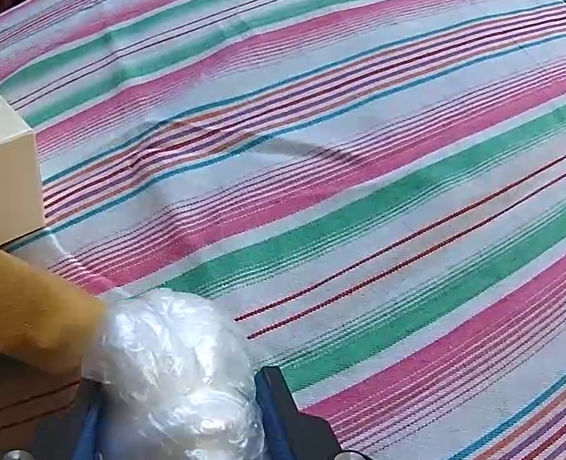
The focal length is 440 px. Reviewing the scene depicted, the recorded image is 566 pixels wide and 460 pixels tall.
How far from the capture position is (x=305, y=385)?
0.463ft

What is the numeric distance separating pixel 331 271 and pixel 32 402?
12.4 centimetres

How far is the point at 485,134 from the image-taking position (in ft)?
0.638

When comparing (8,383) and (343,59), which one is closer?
(8,383)

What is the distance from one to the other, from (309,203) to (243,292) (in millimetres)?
46

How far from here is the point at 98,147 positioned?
0.654ft

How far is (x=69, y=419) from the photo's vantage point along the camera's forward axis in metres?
0.081

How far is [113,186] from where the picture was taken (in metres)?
0.188

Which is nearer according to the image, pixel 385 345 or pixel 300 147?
pixel 385 345

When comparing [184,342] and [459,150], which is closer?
[184,342]

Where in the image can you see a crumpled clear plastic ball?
(177, 407)

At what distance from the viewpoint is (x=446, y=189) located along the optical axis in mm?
179

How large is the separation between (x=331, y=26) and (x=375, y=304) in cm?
16.4

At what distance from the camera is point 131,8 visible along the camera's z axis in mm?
261

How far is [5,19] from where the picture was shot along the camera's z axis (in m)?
0.280

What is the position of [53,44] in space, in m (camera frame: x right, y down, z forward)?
(-0.146, -0.128, 0.249)

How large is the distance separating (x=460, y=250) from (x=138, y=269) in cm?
12.8

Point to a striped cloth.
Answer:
[436, 162]

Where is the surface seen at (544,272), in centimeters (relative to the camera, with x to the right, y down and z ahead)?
(10.9, 1.5, 15.9)
